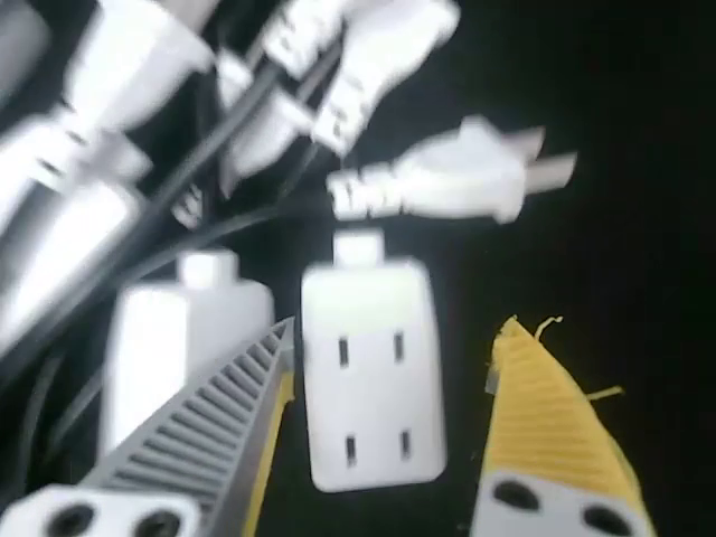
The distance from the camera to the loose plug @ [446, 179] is 116 mm.
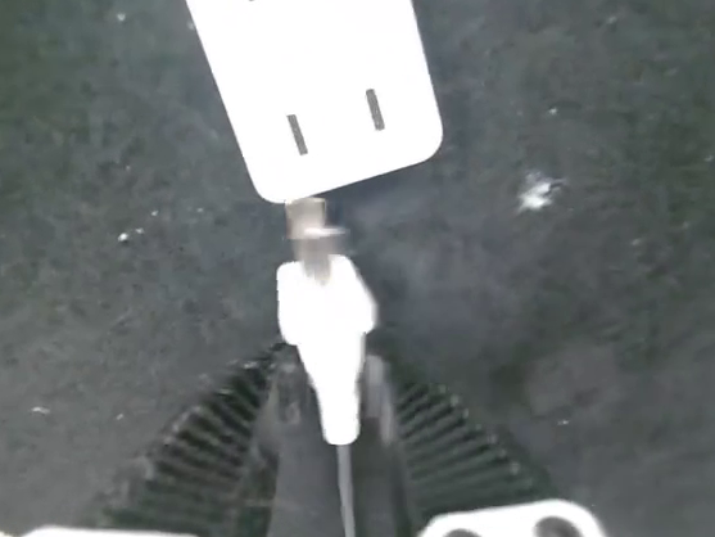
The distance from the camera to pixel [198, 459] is 91 mm.
